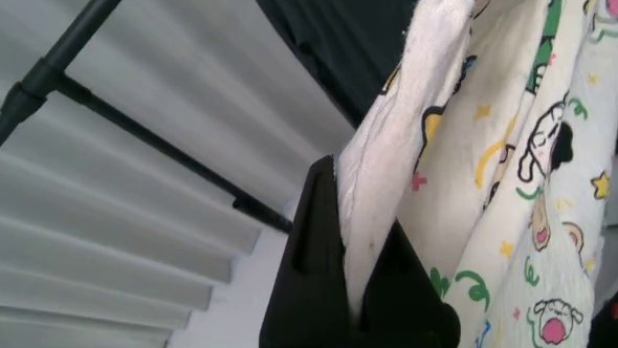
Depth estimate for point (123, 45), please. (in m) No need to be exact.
Depth: 1.00 m.
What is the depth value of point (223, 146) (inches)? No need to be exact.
Somewhere near 52 in.
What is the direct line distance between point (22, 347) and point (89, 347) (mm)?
Best guess: 235 mm.
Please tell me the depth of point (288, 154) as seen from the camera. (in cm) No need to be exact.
About 150 cm from the camera.
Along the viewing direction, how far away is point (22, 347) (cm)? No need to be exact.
It's roughly 128 cm from the lens.
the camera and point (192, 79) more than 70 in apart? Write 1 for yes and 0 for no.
0
